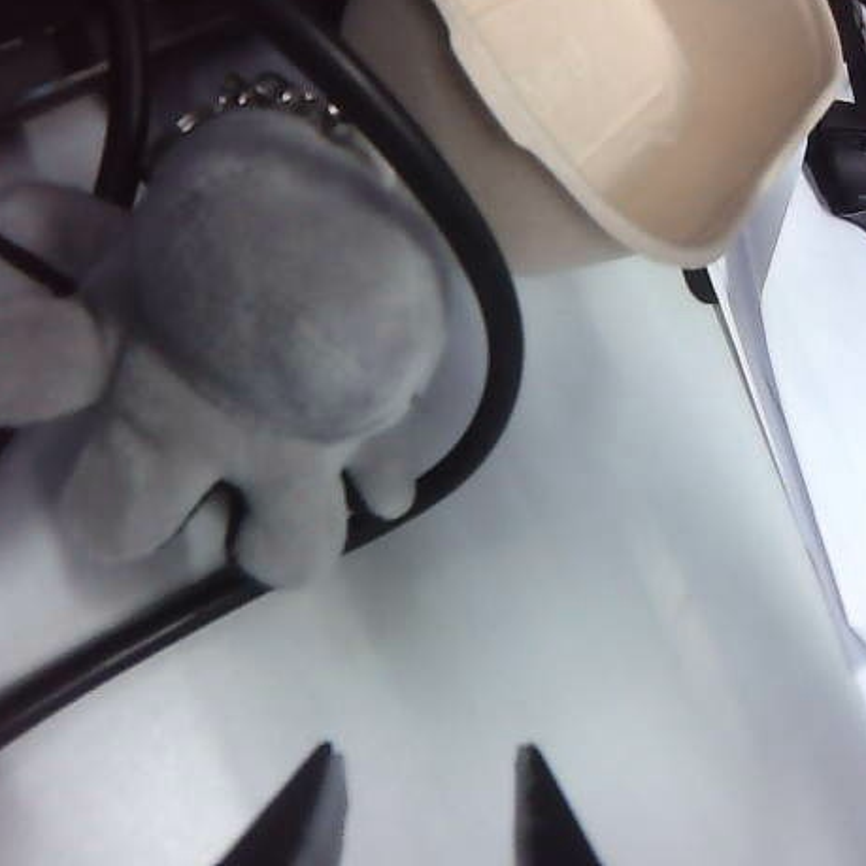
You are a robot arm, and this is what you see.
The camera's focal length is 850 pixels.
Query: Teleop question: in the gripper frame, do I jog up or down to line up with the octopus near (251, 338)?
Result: up
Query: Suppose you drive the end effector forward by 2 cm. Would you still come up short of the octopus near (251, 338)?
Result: yes
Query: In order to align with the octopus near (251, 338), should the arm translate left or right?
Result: left
